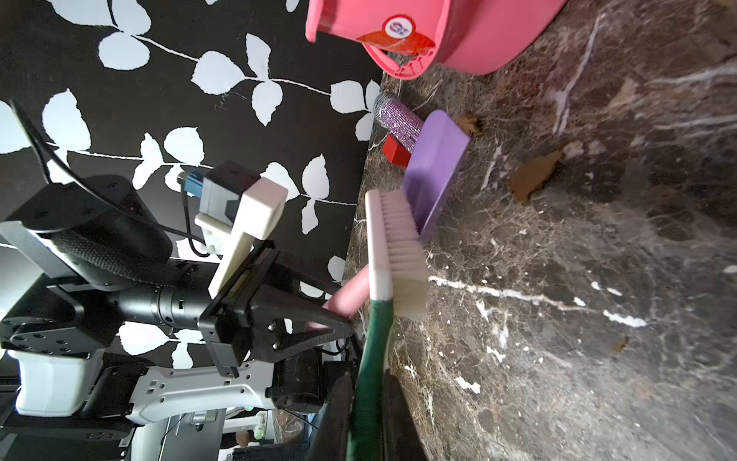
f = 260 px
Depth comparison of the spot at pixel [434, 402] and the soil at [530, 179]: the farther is the spot at pixel [434, 402].
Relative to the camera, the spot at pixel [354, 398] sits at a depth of 3 inches.
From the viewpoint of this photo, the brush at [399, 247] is 5 inches away.
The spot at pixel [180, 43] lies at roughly 21 inches from the camera.
